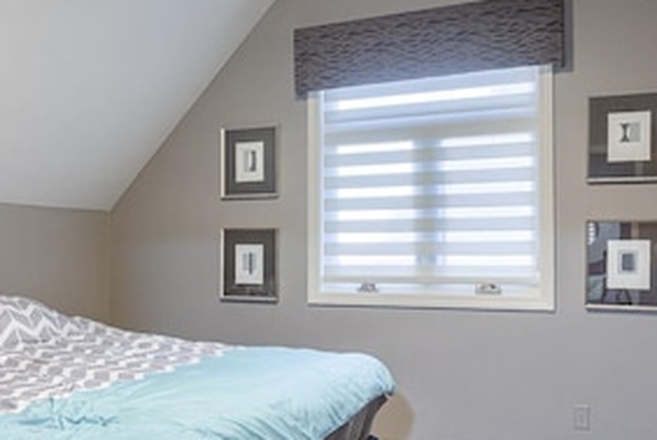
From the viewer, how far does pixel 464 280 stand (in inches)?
166

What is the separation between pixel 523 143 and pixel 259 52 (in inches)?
64.6

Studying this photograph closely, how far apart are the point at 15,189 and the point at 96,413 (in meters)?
2.48

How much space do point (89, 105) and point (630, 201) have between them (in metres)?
2.84

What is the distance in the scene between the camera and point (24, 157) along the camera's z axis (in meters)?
4.01

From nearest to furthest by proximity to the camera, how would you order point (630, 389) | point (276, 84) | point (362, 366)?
point (362, 366), point (630, 389), point (276, 84)

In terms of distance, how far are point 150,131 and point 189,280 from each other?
98cm

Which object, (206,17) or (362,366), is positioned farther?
(206,17)

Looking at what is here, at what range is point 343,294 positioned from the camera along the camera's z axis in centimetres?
441

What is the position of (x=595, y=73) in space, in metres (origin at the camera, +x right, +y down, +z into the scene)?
(1.29, -0.71, 4.00)

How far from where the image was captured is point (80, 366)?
2.90 meters

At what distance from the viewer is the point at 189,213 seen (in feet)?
15.7

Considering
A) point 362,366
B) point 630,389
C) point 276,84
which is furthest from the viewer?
point 276,84

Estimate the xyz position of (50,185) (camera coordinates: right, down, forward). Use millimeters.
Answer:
(-1677, -210, 4363)

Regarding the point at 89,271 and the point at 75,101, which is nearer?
the point at 75,101

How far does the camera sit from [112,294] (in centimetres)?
498

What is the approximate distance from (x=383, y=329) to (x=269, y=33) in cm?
190

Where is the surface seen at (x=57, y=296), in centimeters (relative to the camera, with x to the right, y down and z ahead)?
(-170, 48, 451)

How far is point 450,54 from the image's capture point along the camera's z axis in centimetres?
414

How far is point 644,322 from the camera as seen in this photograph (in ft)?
12.7

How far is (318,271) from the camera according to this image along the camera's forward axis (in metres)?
4.46

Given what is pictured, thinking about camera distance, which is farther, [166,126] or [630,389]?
[166,126]

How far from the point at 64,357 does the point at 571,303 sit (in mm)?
2518
